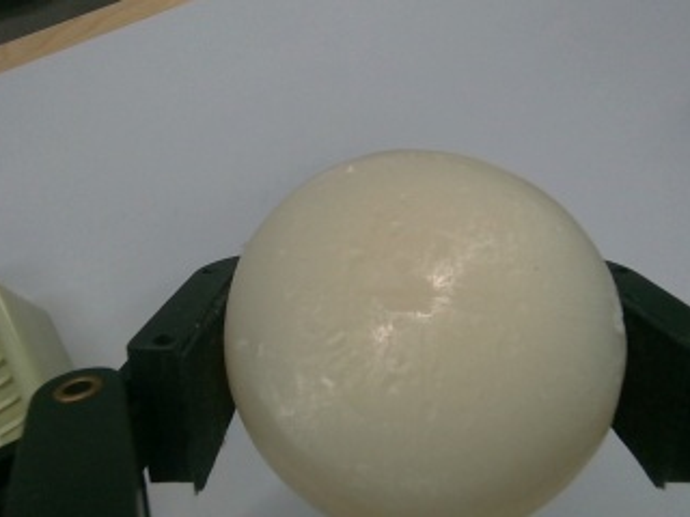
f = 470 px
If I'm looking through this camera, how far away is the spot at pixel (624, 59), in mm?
approx. 295 mm
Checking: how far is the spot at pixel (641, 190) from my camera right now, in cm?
approx. 23.9 cm
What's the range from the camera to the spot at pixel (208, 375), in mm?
approx. 75 mm
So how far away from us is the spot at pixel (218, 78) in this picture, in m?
approx. 0.298 m
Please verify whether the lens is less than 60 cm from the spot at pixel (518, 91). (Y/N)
Y
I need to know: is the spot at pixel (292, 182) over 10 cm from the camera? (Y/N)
Y
